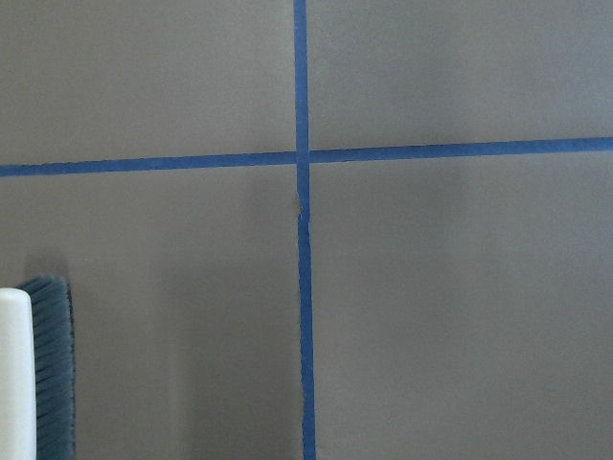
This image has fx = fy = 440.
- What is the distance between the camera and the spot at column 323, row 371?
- Depth: 34.4 cm.
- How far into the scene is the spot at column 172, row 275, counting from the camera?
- Its depth is about 35.9 cm.
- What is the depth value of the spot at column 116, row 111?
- 36.9 cm, roughly.
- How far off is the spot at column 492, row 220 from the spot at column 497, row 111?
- Close to 8.5 cm.
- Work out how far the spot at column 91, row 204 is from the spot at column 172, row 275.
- Roughly 9.2 cm.
